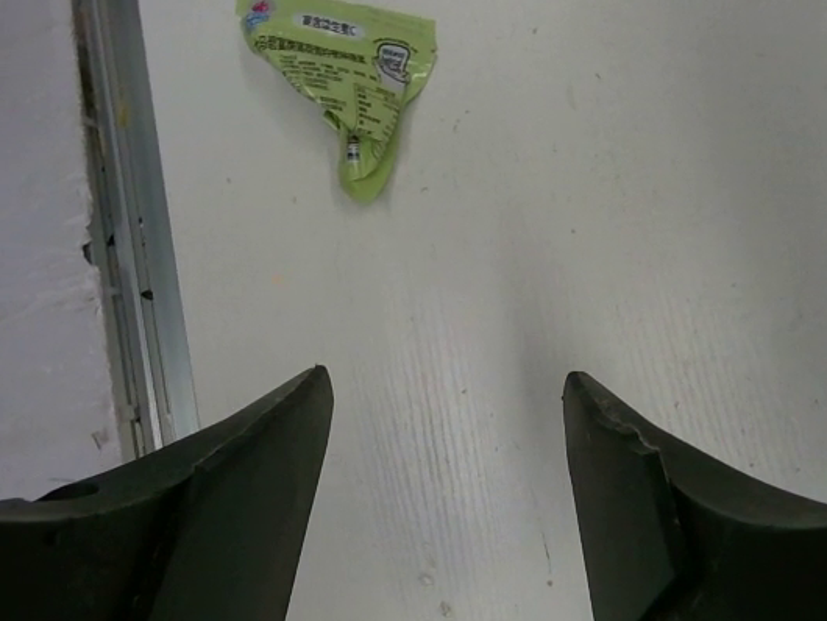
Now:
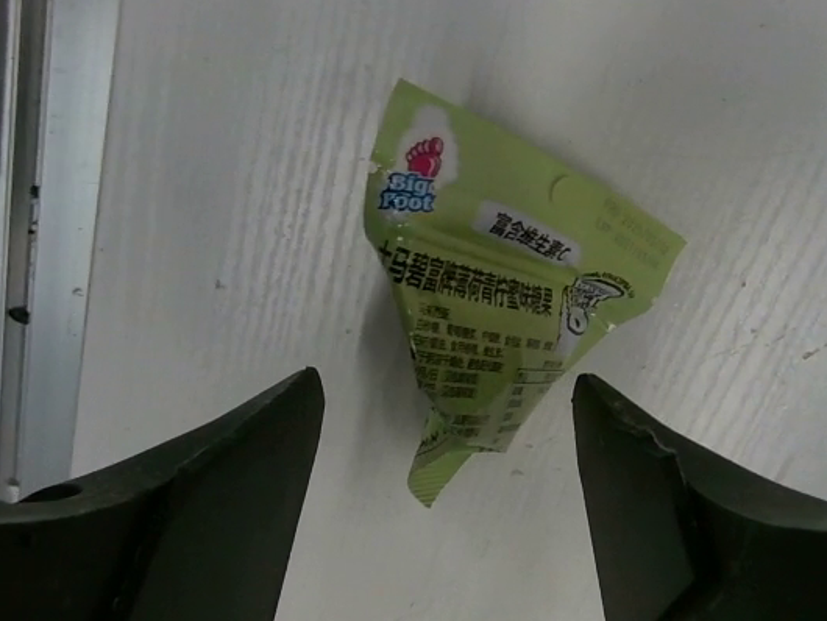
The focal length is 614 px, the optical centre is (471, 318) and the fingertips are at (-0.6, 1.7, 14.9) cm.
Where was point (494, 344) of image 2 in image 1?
[330, 69]
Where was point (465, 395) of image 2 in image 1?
[323, 89]
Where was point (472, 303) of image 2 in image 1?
[309, 54]
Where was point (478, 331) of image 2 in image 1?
[317, 63]
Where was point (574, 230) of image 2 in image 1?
[354, 20]
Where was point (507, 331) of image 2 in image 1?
[337, 65]
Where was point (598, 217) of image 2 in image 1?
[367, 16]
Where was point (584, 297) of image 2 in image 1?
[393, 65]
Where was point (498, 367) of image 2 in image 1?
[339, 79]
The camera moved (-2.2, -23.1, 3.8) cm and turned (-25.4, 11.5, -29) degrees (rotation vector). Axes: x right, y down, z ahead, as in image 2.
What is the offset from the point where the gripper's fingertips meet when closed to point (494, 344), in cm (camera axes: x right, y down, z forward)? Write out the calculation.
In image 1: (330, 69)
Lens distortion: small
Corrected for the turn = (330, 69) rotated by (25.4, -11.5, 29) degrees = (409, -476)
Shift in y = -476 - 344 = -820 px
Pixels from centre = -476 - 318 = -794 px
Depth = (focal length × move down - pixels from centre × move ahead) / shift = (614 × (-23.1) - (-794) × 3.8) / (-820) = (-14183.4 - (-3017.2)) / (-820) = -11166.2 / (-820) = 13.6 cm
Right of the camera = (x - centre x) × depth / focal length = (494 - 471) × 13.6 / 614 = 0.5 cm
Down from the camera = (y - centre y) × depth / focal length = (344 - 318) × 13.6 / 614 = 0.6 cm
Offset = (right, down, depth) - fingertips = (0.5, 0.6, 13.6) - (-0.6, 1.7, 14.9) = (1.1, -1.1, -1.3) cm
Between the fingers? maybe
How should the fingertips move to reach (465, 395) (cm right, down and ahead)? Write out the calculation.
In image 1: (323, 89)
Lens distortion: small
Corrected for the turn = (323, 89) rotated by (25.4, -11.5, 29) degrees = (386, -448)
Shift in y = -448 - 395 = -843 px
Pixels from centre = -448 - 318 = -766 px
Depth = (focal length × move down - pixels from centre × move ahead) / shift = (614 × (-23.1) - (-766) × 3.8) / (-843) = (-14183.4 - (-2910.8)) / (-843) = -11272.6 / (-843) = 13.4 cm
Right of the camera = (x - centre x) × depth / focal length = (465 - 471) × 13.4 / 614 = -0.1 cm
Down from the camera = (y - centre y) × depth / focal length = (395 - 318) × 13.4 / 614 = 1.7 cm
Offset = (right, down, depth) - fingertips = (-0.1, 1.7, 13.4) - (-0.6, 1.7, 14.9) = (0.5, 0.0, -1.5) cm
Between the fingers? maybe
